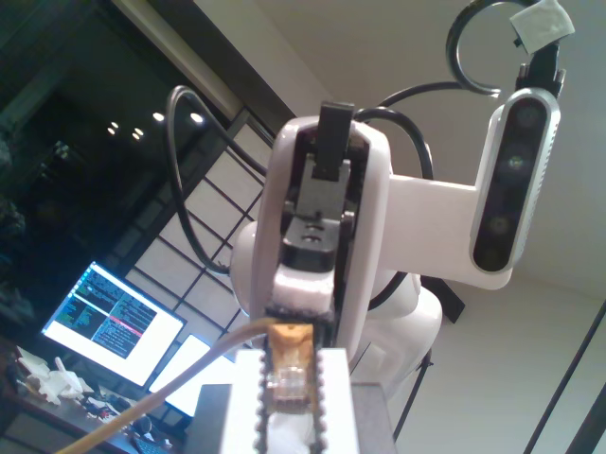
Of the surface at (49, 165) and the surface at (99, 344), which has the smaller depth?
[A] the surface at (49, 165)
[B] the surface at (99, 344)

[B]

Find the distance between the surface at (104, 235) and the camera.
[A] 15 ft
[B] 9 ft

[B]

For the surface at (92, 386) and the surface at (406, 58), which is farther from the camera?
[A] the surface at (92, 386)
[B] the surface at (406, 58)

[B]

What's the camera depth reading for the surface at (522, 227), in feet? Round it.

1 ft

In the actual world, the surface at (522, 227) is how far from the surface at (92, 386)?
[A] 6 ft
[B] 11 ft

[A]

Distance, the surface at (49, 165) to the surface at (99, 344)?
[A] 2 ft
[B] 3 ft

[B]

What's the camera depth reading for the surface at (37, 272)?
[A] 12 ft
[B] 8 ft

[B]

